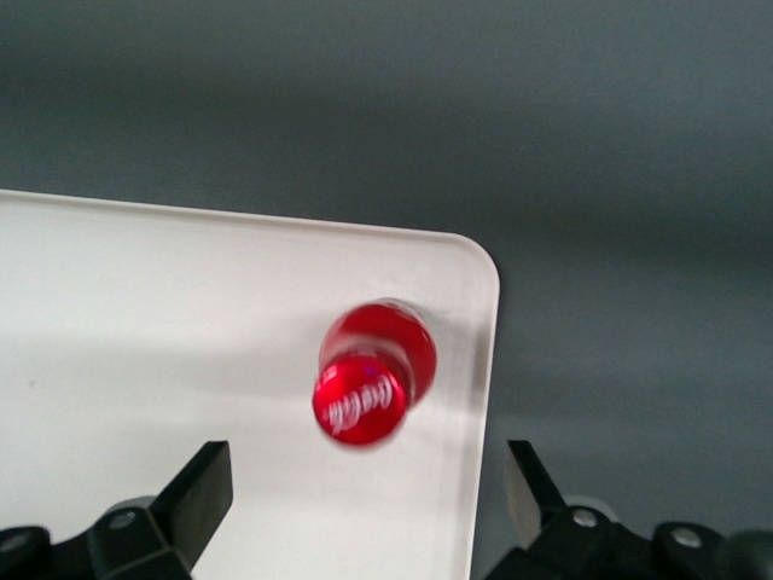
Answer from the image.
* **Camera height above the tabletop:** 311 mm.
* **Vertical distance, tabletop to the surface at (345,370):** 175 mm.
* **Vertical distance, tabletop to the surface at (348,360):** 173 mm.
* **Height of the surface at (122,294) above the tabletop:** 0 mm.
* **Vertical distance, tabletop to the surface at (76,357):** 0 mm.
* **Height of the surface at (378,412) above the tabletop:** 176 mm.
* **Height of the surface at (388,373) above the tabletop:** 175 mm.
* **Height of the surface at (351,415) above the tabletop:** 176 mm.
